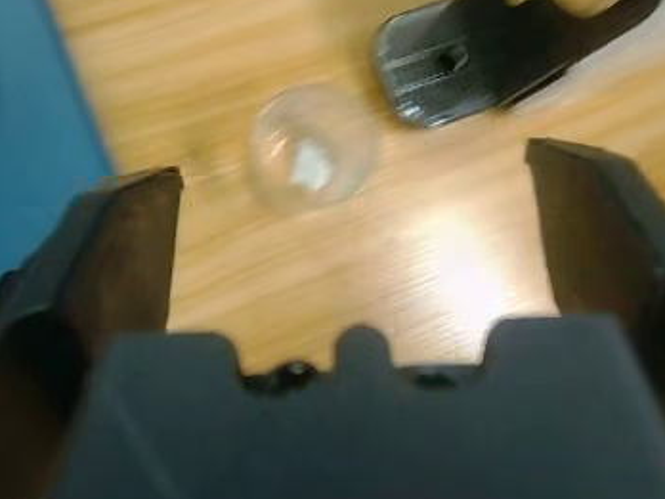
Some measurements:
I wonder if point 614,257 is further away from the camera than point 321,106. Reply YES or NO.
NO
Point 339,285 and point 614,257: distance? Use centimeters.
31.0 centimeters
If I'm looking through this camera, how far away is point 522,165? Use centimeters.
42.5 centimeters
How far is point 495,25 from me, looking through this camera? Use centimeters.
36.0 centimeters
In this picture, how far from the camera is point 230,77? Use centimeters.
38.8 centimeters
